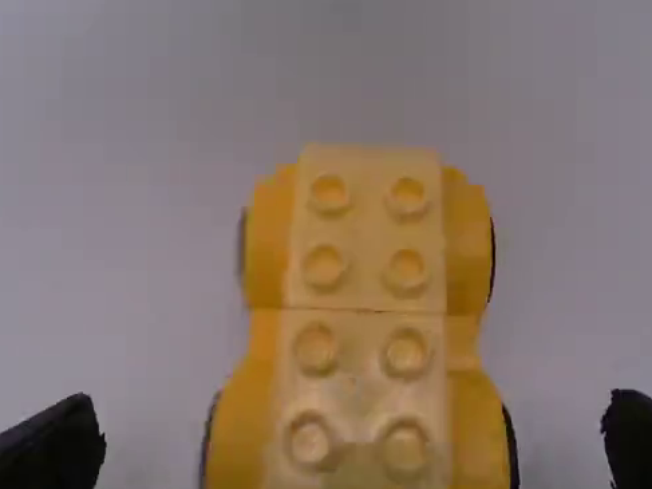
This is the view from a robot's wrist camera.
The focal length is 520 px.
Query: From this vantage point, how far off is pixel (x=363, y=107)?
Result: 17.3 cm
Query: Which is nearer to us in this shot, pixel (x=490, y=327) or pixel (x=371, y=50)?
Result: pixel (x=490, y=327)
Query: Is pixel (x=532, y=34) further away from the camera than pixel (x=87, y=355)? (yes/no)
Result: yes
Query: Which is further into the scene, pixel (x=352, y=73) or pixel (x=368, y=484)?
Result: pixel (x=352, y=73)
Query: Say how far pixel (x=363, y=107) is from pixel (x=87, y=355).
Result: 11.1 cm
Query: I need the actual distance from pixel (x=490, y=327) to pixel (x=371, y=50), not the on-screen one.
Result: 10.7 cm
